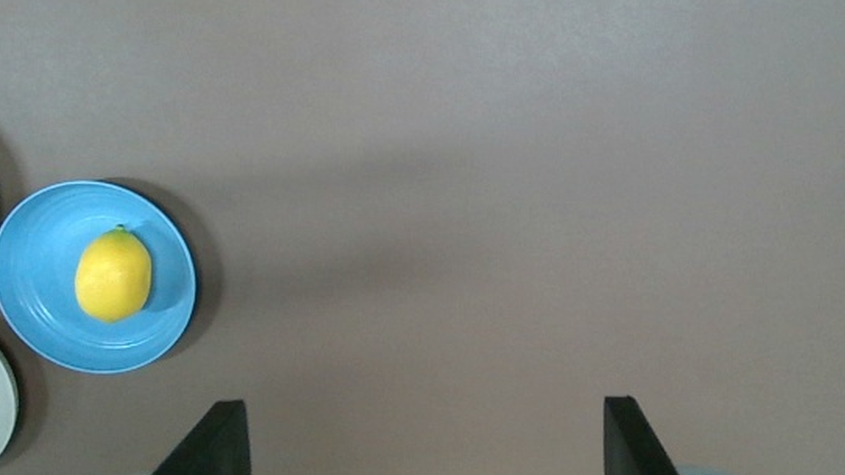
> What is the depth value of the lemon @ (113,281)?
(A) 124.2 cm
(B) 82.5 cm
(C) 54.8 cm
C
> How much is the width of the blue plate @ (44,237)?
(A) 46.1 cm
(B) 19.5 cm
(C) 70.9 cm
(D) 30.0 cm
B
